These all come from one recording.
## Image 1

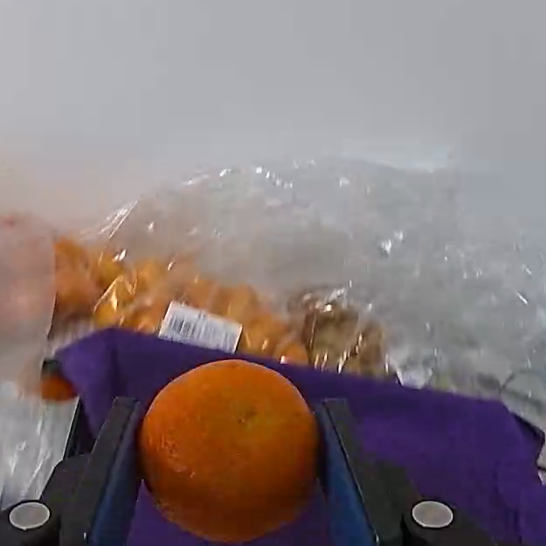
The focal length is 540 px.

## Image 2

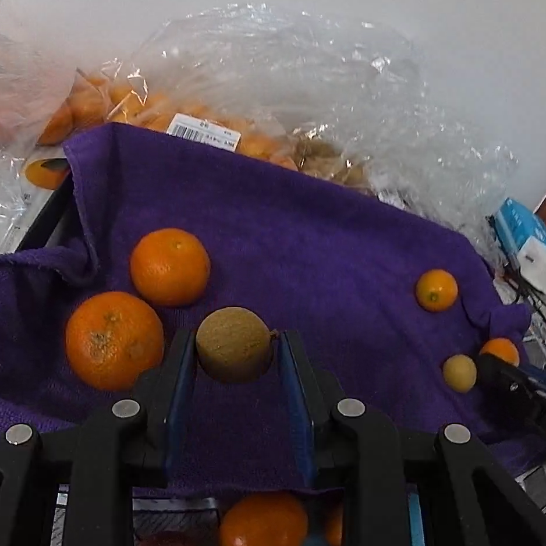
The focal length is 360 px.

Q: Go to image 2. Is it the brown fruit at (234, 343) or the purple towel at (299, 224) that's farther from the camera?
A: The purple towel.
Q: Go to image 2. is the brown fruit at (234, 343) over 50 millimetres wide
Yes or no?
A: No.
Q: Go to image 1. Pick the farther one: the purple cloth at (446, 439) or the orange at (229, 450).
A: The purple cloth.
